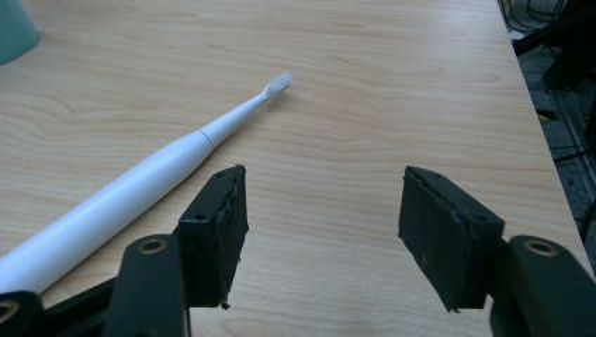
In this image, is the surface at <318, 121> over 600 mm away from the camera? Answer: No.
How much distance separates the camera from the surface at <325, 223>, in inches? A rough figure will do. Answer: About 7 in.
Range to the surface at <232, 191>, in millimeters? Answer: I'd estimate 86 mm.
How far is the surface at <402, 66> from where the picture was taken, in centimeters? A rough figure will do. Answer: 26 cm, roughly.
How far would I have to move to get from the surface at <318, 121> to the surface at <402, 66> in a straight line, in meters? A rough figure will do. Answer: Estimated: 0.10 m.
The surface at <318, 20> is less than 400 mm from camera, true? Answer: Yes.
